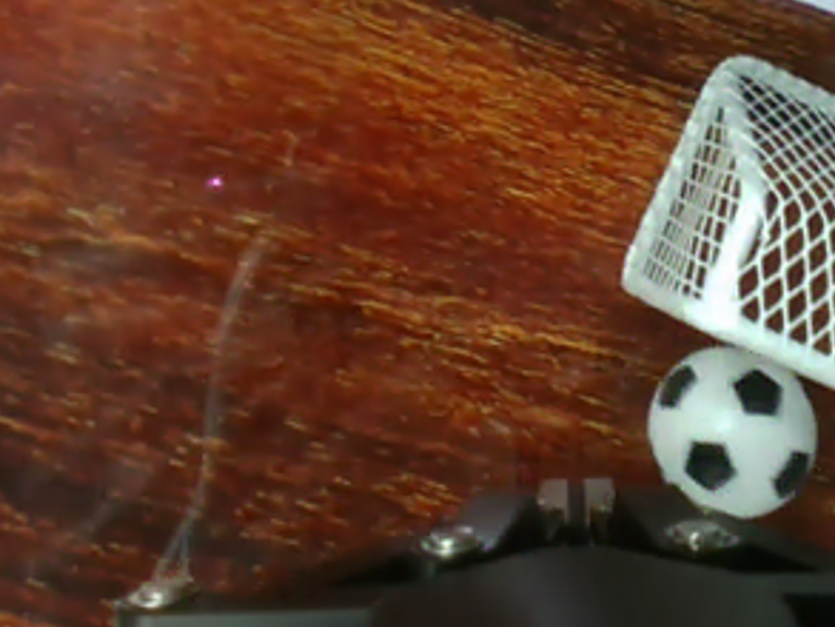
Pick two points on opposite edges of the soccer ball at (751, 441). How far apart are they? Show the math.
Physical size ~ 3.4 cm
Edges: (656, 399), (810, 467)
Size in pixels = sqrt((810 - 656)**2 + (467 - 399)**2) = 168 px
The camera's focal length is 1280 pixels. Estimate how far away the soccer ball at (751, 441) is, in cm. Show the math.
Distance from the camera = focal length * physical size / size in pixels = 1280 * 3.4 / 168 = 25.9 cm
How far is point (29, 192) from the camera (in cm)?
26.4
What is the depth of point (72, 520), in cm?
26.4
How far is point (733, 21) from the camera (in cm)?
29.5
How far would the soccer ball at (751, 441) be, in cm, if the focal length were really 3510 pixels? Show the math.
Distance from the camera = focal length * physical size / size in pixels = 3510 * 3.4 / 168 = 71.0 cm
